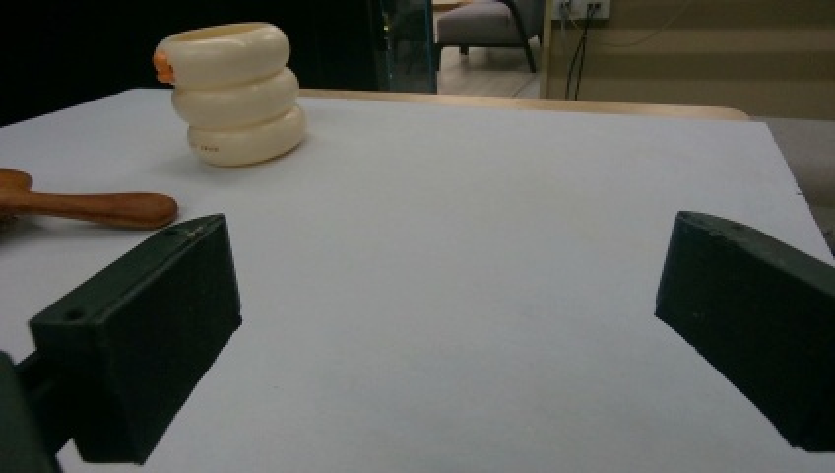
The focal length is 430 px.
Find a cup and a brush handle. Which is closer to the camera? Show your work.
Cup: pixel (221, 64), depth ~ 31.3 cm
Brush handle: pixel (134, 209), depth ~ 27.9 cm
Depths: 27.9 < 31.3
Answer: brush handle
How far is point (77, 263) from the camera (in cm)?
26.0
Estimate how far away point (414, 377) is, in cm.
16.9
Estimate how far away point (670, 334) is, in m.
0.172
